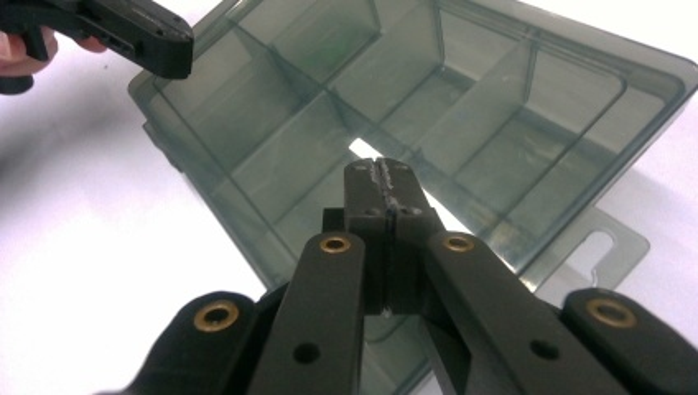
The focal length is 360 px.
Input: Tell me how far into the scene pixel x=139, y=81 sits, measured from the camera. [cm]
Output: Approximately 19.1 cm.
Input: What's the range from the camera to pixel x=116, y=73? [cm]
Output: Approximately 28.7 cm.
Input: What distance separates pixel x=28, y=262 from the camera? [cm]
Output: Approximately 22.2 cm.
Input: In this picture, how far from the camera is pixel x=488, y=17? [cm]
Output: Approximately 14.5 cm.
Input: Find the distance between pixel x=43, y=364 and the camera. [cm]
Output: Approximately 18.3 cm.
